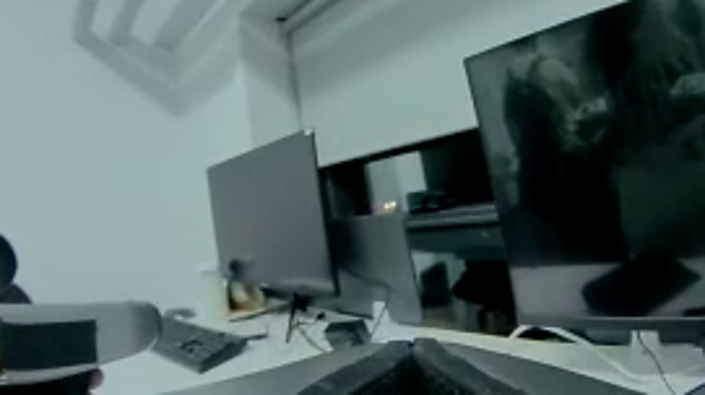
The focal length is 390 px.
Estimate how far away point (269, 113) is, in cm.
139.2
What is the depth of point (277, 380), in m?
0.081
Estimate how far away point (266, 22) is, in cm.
143.6
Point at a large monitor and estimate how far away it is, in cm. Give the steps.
Position in the image: (269, 191)
Edge pixels: (259, 150), (280, 291)
Span in the image = √((280 − 259)² + (291 − 150)²) = 143 px
Real span ≈ 36.0 cm
Depth = focal length × real span ÷ span in the image = 390 × 36.0 ÷ 143 = 98.2 cm
